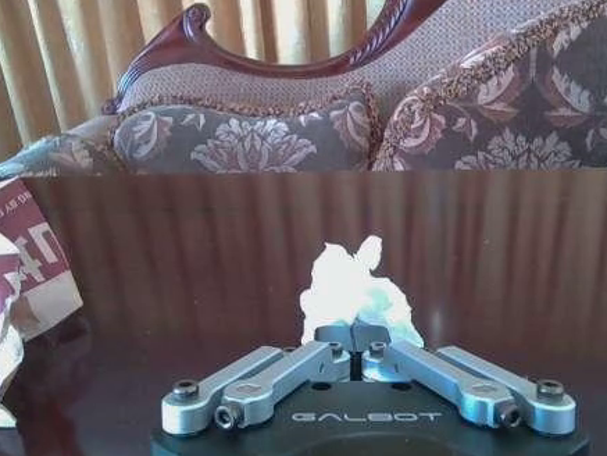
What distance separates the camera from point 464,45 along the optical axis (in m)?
1.383

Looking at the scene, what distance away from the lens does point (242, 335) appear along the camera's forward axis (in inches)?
9.65

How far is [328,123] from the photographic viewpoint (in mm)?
1367

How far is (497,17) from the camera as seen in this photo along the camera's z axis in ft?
4.416

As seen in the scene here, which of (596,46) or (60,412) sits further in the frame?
(596,46)

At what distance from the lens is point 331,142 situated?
1360mm

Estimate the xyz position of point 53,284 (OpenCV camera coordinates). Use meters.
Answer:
(-0.121, 0.027, 0.267)

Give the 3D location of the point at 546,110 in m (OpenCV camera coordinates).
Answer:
(0.553, -0.267, 1.205)

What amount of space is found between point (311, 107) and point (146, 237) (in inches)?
43.73

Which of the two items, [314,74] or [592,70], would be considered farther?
[314,74]

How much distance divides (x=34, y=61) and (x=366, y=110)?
1.599 meters

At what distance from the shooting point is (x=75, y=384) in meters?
0.224

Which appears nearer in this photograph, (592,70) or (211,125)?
(592,70)

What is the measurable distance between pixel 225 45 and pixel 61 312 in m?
1.985

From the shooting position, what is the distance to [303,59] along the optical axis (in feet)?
6.726

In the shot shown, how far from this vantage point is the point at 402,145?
1.294 meters

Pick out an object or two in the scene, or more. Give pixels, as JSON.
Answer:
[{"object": "paper scrap", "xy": [353, 282]}]

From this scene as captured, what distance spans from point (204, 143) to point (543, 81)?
826 mm
